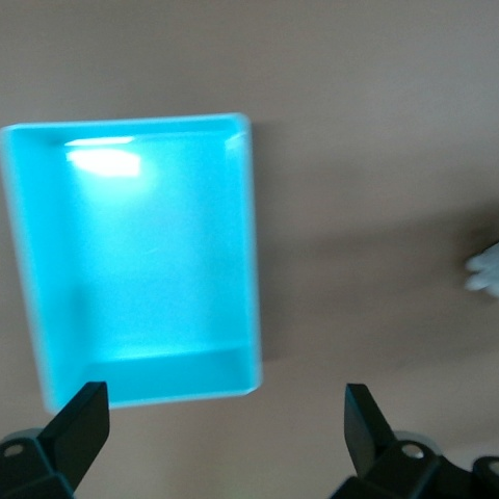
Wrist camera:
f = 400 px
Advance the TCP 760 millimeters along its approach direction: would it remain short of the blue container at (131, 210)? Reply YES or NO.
NO
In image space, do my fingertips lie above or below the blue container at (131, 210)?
The fingertips appear below the blue container at (131, 210) in the photo.
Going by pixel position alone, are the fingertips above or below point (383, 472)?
The fingertips appear above point (383, 472) in the picture.
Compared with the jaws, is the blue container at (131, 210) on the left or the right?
Hmm, left.
